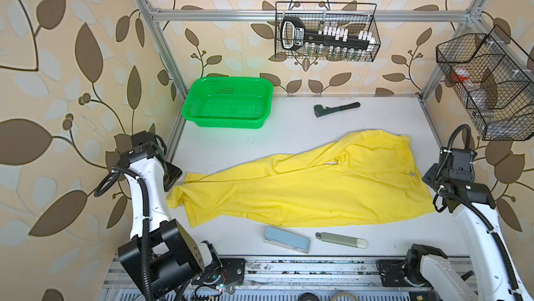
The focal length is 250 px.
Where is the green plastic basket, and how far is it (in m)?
(215, 102), 1.205 m
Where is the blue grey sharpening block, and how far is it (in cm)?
(274, 234), 78.7 cm
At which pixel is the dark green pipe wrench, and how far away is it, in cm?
(319, 111), 115.6 cm
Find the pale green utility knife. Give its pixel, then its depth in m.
(345, 240), 0.811 m
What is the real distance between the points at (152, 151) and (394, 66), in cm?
101.7
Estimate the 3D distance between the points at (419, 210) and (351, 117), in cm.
47.0
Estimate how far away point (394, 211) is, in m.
0.869
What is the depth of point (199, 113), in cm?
115.0
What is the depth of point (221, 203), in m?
0.877
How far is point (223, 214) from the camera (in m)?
0.869
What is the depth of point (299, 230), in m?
0.839
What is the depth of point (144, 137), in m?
0.634
